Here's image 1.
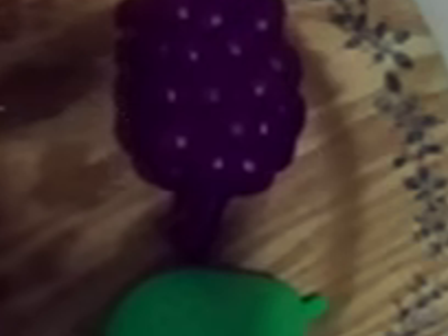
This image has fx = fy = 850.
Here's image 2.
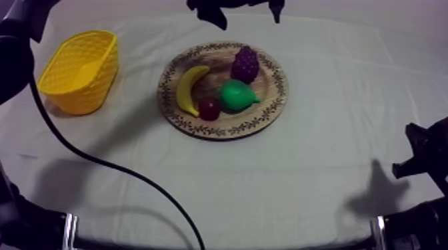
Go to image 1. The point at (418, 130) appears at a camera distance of 36 centimeters.
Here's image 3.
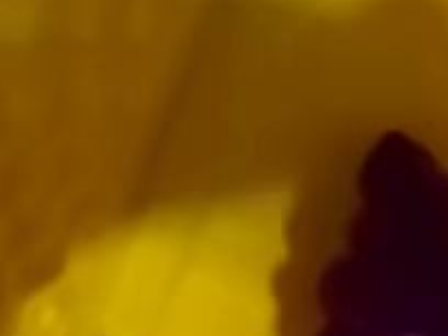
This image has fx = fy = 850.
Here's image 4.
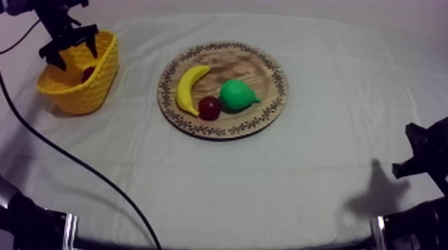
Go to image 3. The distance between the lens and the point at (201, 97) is 20 centimeters.
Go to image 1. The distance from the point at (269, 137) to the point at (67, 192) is 9 centimeters.
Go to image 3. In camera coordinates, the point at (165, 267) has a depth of 21 centimeters.
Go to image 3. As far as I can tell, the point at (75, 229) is 19 centimeters from the camera.
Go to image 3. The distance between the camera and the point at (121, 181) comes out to 20 centimeters.
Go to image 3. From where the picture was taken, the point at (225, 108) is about 20 centimeters away.
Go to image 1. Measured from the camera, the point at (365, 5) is 36 centimeters away.
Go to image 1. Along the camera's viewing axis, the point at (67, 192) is 35 centimeters out.
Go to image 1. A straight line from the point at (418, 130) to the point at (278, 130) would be 7 centimeters long.
